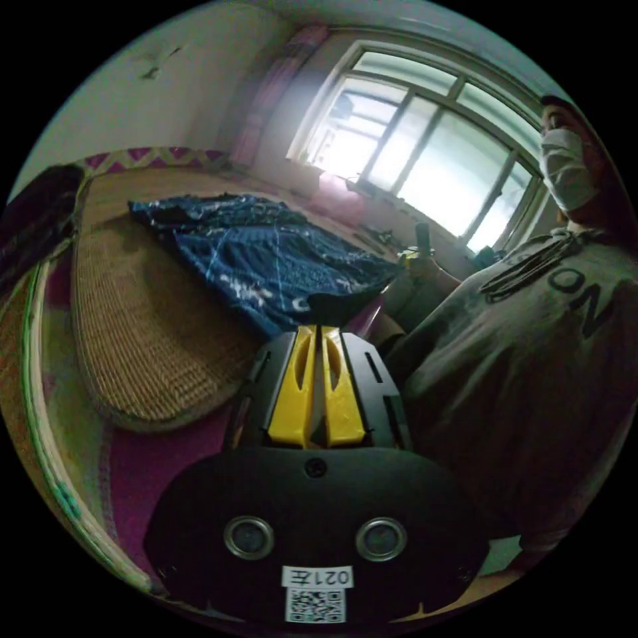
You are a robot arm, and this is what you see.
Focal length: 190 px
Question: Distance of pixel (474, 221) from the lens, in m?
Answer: Roughly 1.405m.

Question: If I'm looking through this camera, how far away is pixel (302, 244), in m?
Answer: Roughly 0.602m.

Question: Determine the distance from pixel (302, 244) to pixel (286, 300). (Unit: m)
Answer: Roughly 0.316m.

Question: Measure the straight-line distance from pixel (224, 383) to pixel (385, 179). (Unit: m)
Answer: Roughly 2.312m.

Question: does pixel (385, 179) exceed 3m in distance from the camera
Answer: No.

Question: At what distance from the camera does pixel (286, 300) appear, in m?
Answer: Roughly 0.375m.

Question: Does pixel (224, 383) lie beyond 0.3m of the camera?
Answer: No.

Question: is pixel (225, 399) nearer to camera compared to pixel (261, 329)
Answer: Yes.

